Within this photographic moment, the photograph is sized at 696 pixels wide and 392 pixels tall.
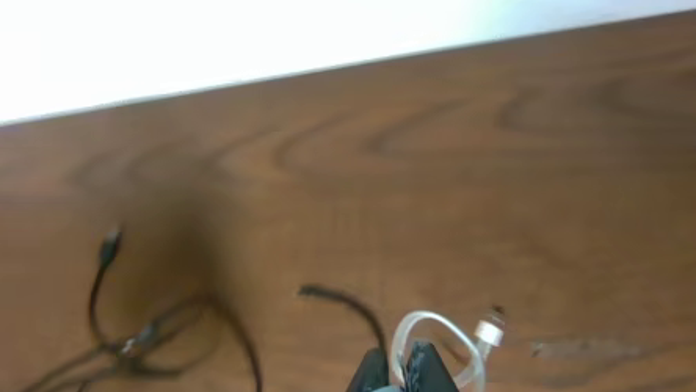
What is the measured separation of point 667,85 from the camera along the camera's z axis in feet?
1.436

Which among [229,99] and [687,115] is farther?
[229,99]

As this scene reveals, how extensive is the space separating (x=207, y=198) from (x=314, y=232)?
14.4 centimetres

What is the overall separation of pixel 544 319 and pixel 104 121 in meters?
0.595

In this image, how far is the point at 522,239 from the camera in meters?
0.434

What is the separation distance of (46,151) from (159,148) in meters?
0.191

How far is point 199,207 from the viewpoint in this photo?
22.86 inches

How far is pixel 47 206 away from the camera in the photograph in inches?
26.47

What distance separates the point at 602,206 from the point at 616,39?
172 mm

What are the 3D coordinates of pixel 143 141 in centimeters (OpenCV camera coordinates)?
(-25.2, -6.7, 65.4)

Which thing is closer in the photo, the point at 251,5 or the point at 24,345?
the point at 251,5

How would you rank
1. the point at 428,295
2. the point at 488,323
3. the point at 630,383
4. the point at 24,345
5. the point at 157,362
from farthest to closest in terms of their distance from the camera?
the point at 24,345 → the point at 157,362 → the point at 428,295 → the point at 488,323 → the point at 630,383

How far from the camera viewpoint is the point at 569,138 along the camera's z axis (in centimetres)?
45.2

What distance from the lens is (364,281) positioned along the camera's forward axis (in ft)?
1.558

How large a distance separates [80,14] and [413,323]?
455 mm

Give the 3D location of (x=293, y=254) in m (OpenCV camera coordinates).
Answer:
(-0.053, 0.059, 0.514)

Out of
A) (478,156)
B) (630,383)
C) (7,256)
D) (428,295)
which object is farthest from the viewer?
(7,256)

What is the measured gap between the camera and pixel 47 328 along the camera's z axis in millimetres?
596

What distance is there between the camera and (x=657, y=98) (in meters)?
0.436

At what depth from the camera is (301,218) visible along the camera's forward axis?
1.725ft

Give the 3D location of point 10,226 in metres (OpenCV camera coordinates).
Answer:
(-0.433, 0.040, 0.685)

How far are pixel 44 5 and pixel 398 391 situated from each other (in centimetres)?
60.1
